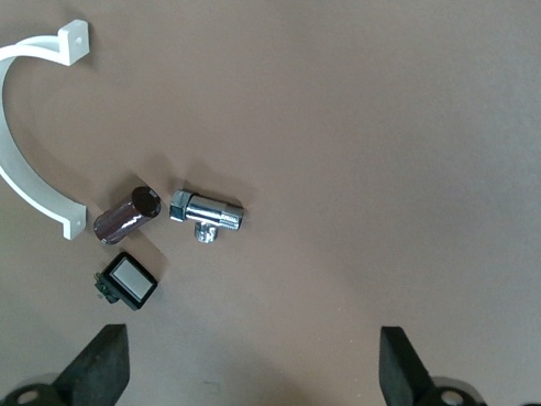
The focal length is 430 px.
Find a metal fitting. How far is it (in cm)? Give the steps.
Location: (212, 214)
Edge pixels: (169, 209), (237, 229)
Span in the image = √((237 - 169)² + (229 - 209)²) = 71 px
Real span ≈ 5.8 cm
Distance = focal length · real span / span in the image = 430 · 5.8 / 71 = 35.1 cm
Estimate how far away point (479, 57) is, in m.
0.252
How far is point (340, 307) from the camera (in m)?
0.388
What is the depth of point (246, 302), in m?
0.413
